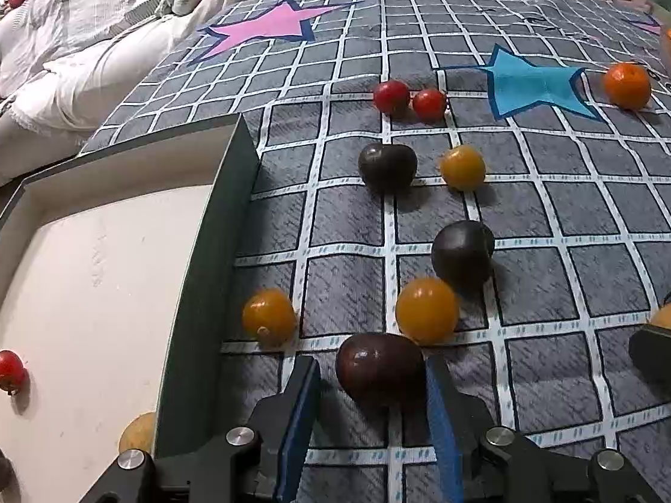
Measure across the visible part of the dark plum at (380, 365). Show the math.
Physical span ~ 2.4 cm
Opposite edges: (380, 332), (380, 407)
Span in pixels = 407 - 332 = 75 px
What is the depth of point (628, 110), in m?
0.209
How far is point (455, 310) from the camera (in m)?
0.127
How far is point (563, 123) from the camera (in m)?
0.200
